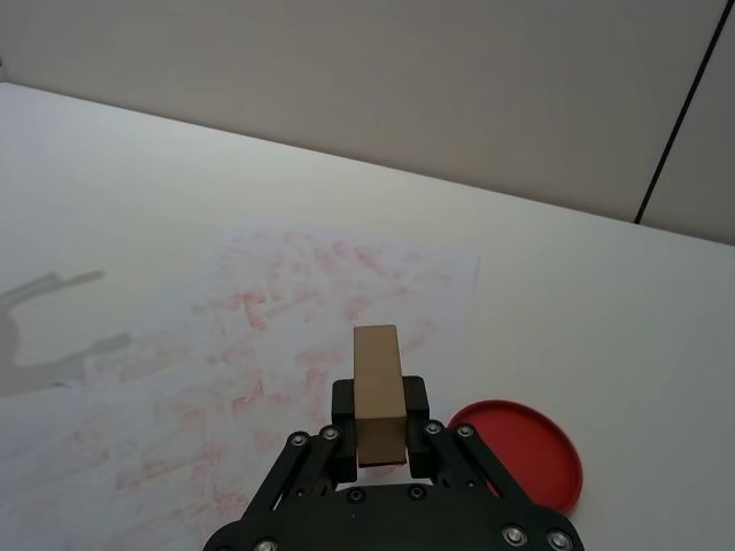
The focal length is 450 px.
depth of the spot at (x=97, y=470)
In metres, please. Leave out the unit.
0.200
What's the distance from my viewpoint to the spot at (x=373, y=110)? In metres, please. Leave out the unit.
0.498
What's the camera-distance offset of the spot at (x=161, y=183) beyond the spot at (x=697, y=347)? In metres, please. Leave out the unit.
0.159
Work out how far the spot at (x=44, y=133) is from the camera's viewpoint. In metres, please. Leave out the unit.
0.535
